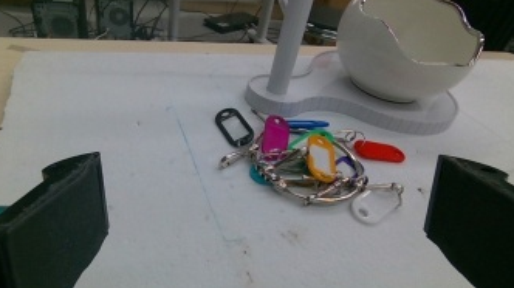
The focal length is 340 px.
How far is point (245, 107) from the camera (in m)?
0.320
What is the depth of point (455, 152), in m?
0.323
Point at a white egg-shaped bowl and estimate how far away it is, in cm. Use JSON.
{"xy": [409, 41], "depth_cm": 38.8}
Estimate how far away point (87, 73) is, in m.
0.325
